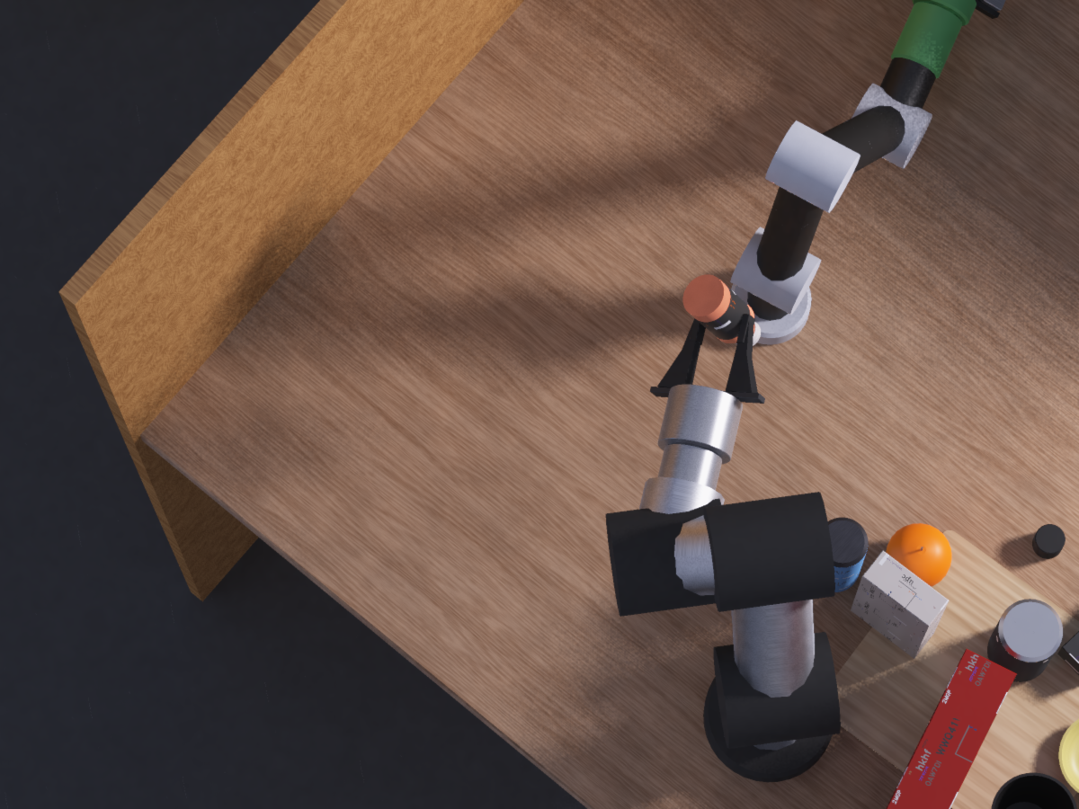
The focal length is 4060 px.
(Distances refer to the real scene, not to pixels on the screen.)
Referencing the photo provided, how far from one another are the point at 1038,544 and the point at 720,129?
57.2 centimetres

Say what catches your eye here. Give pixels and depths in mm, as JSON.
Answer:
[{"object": "box", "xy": [898, 604], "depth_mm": 4104}, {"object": "cylinder", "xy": [1048, 541], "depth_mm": 4270}]

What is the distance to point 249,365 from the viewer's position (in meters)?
4.35

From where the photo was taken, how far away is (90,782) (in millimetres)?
5100

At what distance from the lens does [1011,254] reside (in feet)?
14.36

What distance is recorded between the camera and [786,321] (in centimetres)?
432.4

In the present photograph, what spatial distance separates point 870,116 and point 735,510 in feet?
1.73

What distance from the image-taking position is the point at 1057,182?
14.426 ft

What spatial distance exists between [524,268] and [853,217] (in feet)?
1.18

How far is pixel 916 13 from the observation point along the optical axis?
4344 millimetres

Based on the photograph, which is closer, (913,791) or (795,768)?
(913,791)

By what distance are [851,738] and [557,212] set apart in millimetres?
653

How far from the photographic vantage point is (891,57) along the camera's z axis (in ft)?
14.29

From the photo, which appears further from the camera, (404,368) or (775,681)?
(404,368)

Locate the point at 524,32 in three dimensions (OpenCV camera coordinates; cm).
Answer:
(-1.6, -40.7, 444.3)

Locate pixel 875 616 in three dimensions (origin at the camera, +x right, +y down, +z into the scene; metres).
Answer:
(0.349, 0.220, 4.221)

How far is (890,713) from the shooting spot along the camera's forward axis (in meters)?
4.25

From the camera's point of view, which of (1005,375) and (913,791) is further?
(1005,375)
